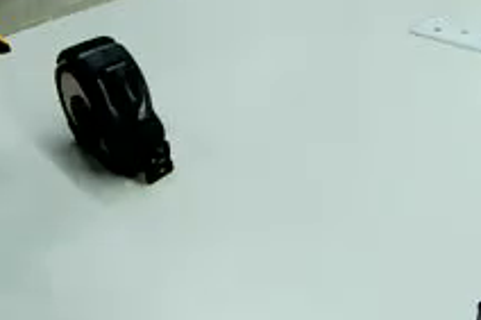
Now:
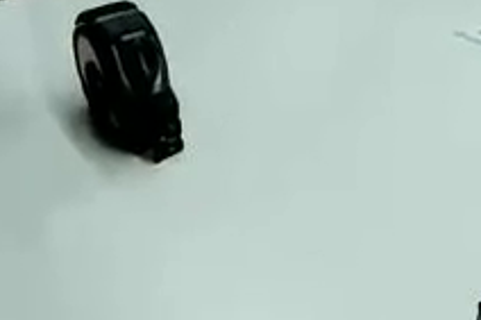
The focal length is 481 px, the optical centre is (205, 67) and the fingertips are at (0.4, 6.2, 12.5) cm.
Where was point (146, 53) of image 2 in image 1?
[130, 82]
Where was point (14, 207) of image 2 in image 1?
[19, 240]
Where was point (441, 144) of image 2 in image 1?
[414, 134]
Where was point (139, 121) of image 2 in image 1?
[128, 146]
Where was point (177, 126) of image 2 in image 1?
[165, 148]
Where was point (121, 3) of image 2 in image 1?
[99, 38]
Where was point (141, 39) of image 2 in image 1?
[124, 69]
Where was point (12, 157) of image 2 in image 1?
[6, 194]
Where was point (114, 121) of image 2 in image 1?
[105, 148]
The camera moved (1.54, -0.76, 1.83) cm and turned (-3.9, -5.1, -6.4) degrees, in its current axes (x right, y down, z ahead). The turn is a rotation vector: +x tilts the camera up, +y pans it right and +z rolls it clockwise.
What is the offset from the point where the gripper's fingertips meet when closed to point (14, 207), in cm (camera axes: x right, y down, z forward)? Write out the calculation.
In image 1: (19, 240)
Lens distortion: too large to triangulate
Estimated depth ≈ 26.3 cm
Right of the camera ≈ -11.4 cm
Down from the camera ≈ 8.4 cm
From the fingertips = (right, down, depth) − fingertips = (-11.4, 8.4, 26.3) − (0.4, 6.2, 12.5) = (-11.8, 2.2, 13.8) cm
Would the fingertips close on that exact spot? no
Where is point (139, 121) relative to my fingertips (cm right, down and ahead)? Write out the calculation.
In image 1: (128, 146)
Lens distortion: small
Corrected for the turn = (128, 146) rotated by (3.9, 5.1, 6.4) degrees = (165, 106)
Disparity in x = 165 − 139 = 26 px
Pixels from centre = 165 − 205 = -40 px
Depth = (focal length × move right − pixels from centre × move ahead) ÷ disparity = (481 × 1.54 − (-40) × 1.83) ÷ 26 = (740.74 − (-73.2)) ÷ 26 = 813.94 ÷ 26 = 31.3 cm
Right of the camera = (x − centre x) × depth ÷ focal length = (139 − 205) × 31.3 ÷ 481 = -4.3 cm
Down from the camera = (y − centre y) × depth ÷ focal length = (121 − 67) × 31.3 ÷ 481 = 3.5 cm
From the fingertips = (right, down, depth) − fingertips = (-4.3, 3.5, 31.3) − (0.4, 6.2, 12.5) = (-4.7, -2.7, 18.8) cm
Would the fingertips close on that exact spot? no
